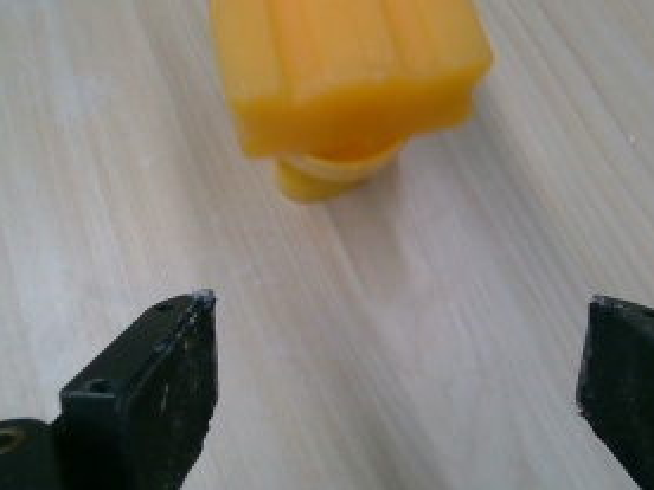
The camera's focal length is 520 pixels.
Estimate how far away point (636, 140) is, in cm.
22.9
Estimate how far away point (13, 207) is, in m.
0.211
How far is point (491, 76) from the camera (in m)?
0.239
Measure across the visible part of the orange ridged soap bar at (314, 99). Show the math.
Real size ≈ 6.7 cm
Edges: (228, 99), (470, 99)
Size in the image = 470 − 228 = 242 px
